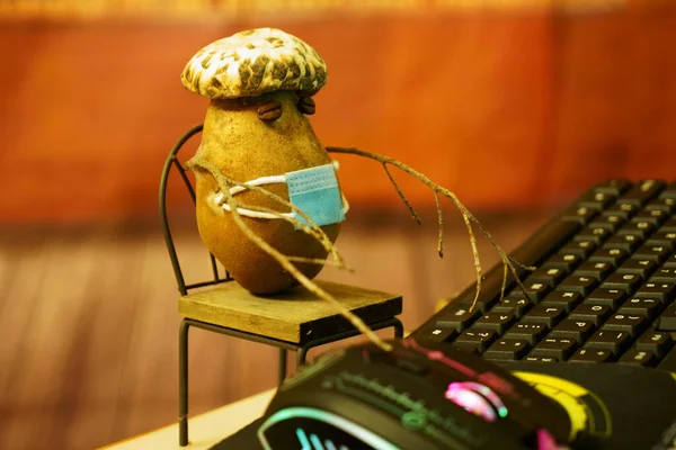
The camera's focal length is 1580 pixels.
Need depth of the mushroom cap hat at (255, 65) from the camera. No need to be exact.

0.60 m

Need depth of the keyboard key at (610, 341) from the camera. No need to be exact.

0.57 m

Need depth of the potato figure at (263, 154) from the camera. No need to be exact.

0.62 m

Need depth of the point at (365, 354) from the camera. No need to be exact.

0.49 m

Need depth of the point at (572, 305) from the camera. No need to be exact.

0.62 m

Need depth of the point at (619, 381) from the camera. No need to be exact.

0.54 m

